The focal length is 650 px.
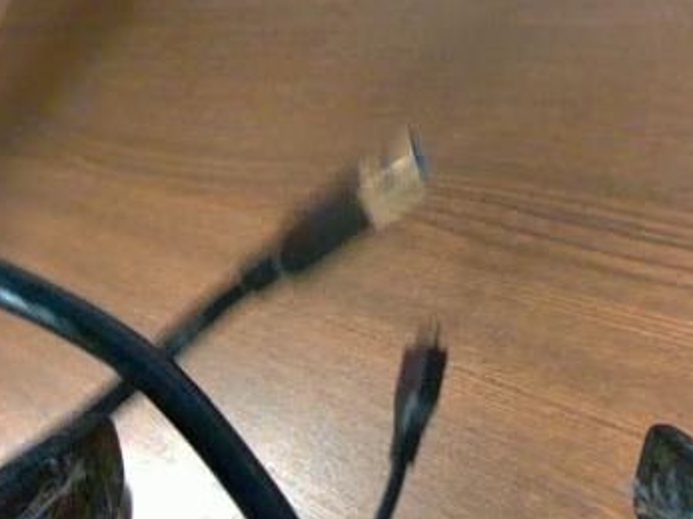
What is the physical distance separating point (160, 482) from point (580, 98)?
360 millimetres

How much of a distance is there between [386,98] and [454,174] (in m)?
0.09

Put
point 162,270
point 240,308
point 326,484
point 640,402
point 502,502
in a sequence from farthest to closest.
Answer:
point 162,270, point 240,308, point 326,484, point 502,502, point 640,402

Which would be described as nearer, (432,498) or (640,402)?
(640,402)

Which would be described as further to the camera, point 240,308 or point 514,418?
point 240,308

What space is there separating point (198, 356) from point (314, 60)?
0.763 ft

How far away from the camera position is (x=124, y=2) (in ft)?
2.29

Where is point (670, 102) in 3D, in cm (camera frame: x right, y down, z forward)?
(16.4, -8.0, 31.5)

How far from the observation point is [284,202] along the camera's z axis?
45.8 centimetres

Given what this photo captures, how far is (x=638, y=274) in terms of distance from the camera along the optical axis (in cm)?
30.2

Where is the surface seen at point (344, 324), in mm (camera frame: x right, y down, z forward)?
(0, 39, 397)

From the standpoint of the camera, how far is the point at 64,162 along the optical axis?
662 mm

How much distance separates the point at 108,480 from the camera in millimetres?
94

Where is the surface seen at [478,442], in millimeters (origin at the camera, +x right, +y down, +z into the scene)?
(66, 91, 326)

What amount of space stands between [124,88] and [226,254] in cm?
26.5

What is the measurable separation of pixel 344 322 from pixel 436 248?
0.07 metres

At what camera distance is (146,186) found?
564 mm

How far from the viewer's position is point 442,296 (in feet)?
1.19

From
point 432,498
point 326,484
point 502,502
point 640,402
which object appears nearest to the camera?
point 640,402

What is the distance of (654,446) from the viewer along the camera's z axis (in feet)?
0.29

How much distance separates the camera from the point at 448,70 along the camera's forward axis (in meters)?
0.41

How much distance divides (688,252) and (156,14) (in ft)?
1.82

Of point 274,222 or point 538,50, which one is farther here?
point 274,222
